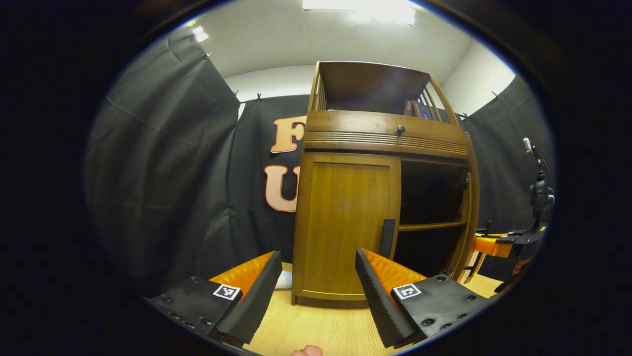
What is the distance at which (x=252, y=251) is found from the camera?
3.135 ft

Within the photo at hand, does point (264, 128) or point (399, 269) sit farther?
point (264, 128)

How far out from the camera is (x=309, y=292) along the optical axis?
387 mm

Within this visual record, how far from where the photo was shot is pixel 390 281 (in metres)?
0.080

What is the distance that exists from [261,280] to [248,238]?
103.6 cm

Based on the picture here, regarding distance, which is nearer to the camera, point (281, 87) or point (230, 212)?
point (230, 212)

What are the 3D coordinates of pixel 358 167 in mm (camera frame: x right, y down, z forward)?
(121, -42, 421)

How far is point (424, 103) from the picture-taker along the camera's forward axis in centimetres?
68.1

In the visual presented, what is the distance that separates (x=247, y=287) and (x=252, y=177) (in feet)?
3.462

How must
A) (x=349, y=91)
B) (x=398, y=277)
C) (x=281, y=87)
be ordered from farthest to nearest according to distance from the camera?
1. (x=281, y=87)
2. (x=349, y=91)
3. (x=398, y=277)

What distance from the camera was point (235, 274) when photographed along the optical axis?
9.0 cm

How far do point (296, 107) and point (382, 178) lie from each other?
0.989 metres

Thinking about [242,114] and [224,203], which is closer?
[224,203]

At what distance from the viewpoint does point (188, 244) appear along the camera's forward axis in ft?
1.979

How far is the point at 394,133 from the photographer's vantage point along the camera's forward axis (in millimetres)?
411

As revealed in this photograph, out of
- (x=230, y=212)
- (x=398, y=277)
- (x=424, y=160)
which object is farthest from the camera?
(x=230, y=212)

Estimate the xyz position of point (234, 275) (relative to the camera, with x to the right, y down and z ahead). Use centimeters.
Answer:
(-6.1, 8.1, 8.9)

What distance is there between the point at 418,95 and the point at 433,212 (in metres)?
0.792

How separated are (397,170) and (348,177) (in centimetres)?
14.4

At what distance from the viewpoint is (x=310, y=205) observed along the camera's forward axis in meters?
0.426

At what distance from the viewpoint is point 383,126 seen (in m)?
0.422

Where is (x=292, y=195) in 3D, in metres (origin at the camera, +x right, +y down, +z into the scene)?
(-0.131, 0.093, 0.924)

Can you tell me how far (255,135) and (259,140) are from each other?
77mm
